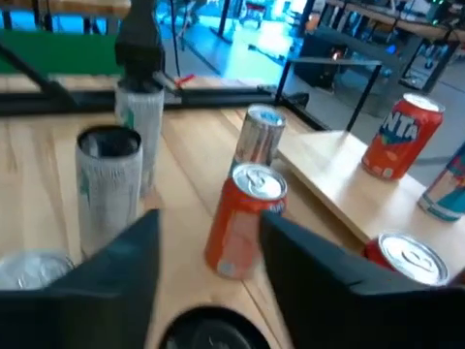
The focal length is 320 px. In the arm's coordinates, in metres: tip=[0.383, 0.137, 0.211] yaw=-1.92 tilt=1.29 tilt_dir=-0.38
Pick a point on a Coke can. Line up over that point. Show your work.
Coke can: at (393, 250)
Where the gripper would land: (194, 323)
Error right in the picture ≈ 0.172 m
Error up in the picture ≈ 0.092 m
Picture right, in the arm's axes = (cos(yaw), sin(yaw)) = (cos(-1.92), sin(-1.92)) = (-0.342, -0.940)
Picture up, in the arm's axes = (-sin(yaw), cos(yaw)) = (0.940, -0.342)
Move = error right · picture right + error up · picture up = 0.172 · (-0.342, -0.940) + 0.092 · (0.940, -0.342) = (0.028, -0.193) m
Target = tip + move = (0.383, 0.137) + (0.028, -0.193) = (0.411, -0.056) m
Distance to move = √(0.028² + (-0.193)²) = 0.195 m
Lined up before the move (within 0.02 m)? 0.195 ≥ 0.02, so no
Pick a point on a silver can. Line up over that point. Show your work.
Silver can: at (263, 120)
Where the gripper would land: (194, 323)
Error right in the picture ≈ 0.093 m
Error up in the picture ≈ 0.277 m
Picture right, in the arm's axes = (cos(yaw), sin(yaw)) = (cos(-1.92), sin(-1.92)) = (-0.342, -0.940)
Picture up, in the arm's axes = (-sin(yaw), cos(yaw)) = (0.940, -0.342)
Move = error right · picture right + error up · picture up = 0.093 · (-0.342, -0.940) + 0.277 · (0.940, -0.342) = (0.229, -0.182) m
Target = tip + move = (0.383, 0.137) + (0.229, -0.182) = (0.612, -0.045) m
Distance to move = √(0.229² + (-0.182)²) = 0.293 m
Lined up before the move (within 0.02 m)? 0.293 ≥ 0.02, so no
